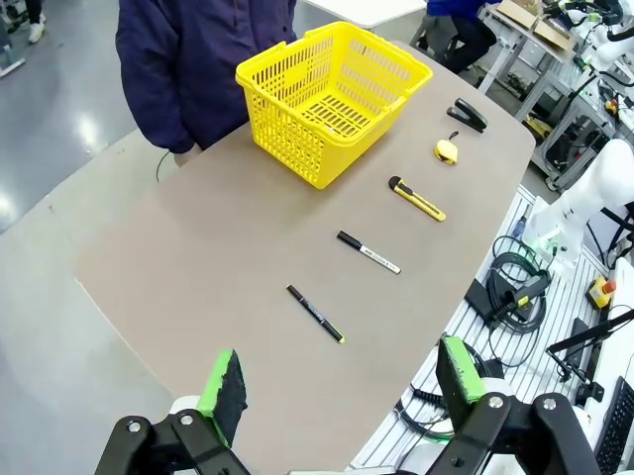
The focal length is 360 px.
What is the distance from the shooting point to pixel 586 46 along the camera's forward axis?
201.2cm

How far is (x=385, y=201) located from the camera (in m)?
0.74

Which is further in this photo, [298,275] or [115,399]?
[115,399]

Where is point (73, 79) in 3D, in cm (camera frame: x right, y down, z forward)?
(-171.8, -114.2, 195.2)

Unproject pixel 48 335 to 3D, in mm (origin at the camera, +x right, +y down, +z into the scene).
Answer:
(-1187, 424, 1236)

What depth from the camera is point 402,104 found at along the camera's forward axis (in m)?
0.63

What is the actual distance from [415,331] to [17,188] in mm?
2121

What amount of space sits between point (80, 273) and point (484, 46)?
9.087 ft

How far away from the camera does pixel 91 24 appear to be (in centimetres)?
229.5

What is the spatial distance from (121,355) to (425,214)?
129.5cm

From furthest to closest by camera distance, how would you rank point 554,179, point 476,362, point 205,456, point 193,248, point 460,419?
1. point 554,179
2. point 476,362
3. point 193,248
4. point 460,419
5. point 205,456

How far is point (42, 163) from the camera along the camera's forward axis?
63.48 inches

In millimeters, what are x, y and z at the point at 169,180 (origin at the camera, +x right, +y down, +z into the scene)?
(-289, -119, 665)

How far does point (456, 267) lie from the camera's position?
0.69m

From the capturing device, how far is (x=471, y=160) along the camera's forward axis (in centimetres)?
85.4

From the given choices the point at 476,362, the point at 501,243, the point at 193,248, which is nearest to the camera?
the point at 193,248

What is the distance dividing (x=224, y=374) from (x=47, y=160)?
2.20 metres

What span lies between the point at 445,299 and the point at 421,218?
0.18 meters

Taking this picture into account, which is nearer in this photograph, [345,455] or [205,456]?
[205,456]

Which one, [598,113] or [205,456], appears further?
[598,113]

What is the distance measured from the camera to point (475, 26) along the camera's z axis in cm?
207.1

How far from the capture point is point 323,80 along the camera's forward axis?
32.15 inches

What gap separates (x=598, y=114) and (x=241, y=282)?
221.7cm
